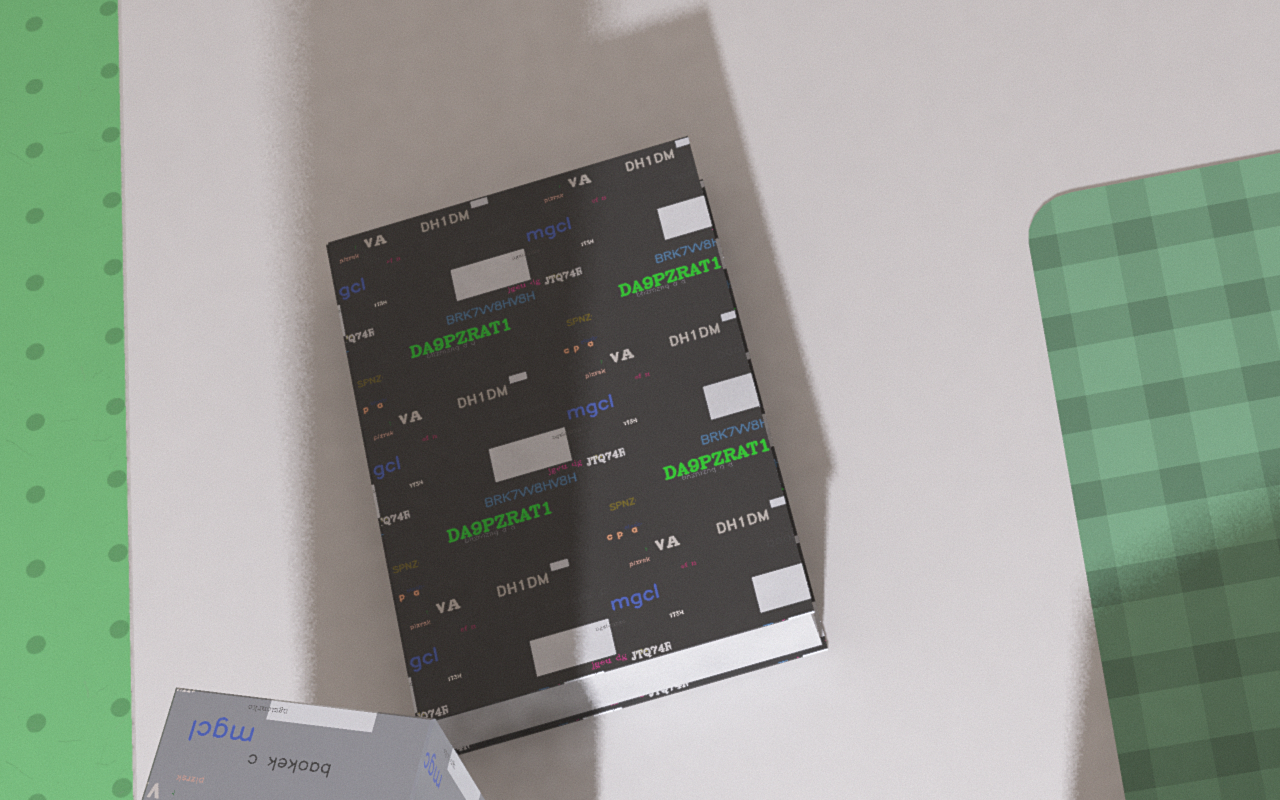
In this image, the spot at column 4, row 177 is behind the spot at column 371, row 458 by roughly 1097 millimeters.
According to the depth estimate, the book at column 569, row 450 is 1104 millimeters from the camera.
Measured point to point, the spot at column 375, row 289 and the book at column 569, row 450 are 97 millimeters apart.
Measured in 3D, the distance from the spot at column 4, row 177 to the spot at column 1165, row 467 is 1276 millimeters.
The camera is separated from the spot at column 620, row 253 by 1138 millimeters.
